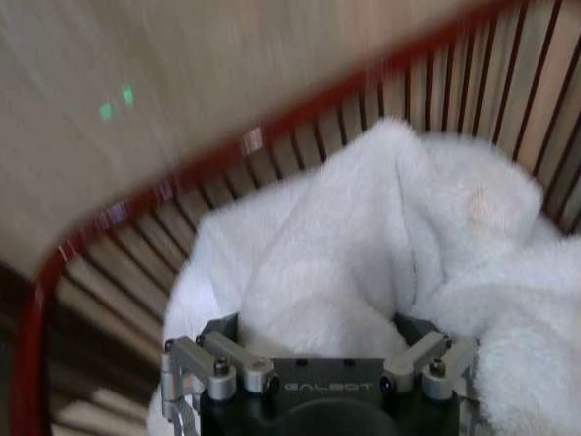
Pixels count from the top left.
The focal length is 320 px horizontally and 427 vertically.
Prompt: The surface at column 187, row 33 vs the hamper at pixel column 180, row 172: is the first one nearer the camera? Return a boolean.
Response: True

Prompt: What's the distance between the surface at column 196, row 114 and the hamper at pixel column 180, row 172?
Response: Approx. 3.5 centimeters

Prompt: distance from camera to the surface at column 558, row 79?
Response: Approx. 23.6 centimeters

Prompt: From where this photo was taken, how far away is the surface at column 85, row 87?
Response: Approx. 20.3 centimeters

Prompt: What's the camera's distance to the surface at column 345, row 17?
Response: Approx. 21.9 centimeters

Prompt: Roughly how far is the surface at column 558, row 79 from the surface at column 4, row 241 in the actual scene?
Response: Approx. 43.3 centimeters

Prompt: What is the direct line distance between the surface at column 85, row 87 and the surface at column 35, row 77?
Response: Approx. 2.5 centimeters

